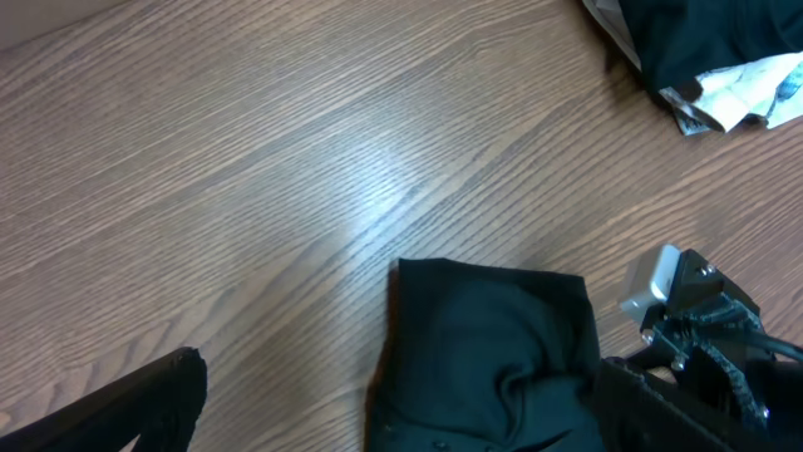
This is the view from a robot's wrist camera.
### Lateral offset direction of the black cloth seen at (486, 382) relative to the TCP: left or right?
Right.

### How far is the black cloth seen at (486, 382) from where the picture was taken? Roughly is fine.
29 cm.

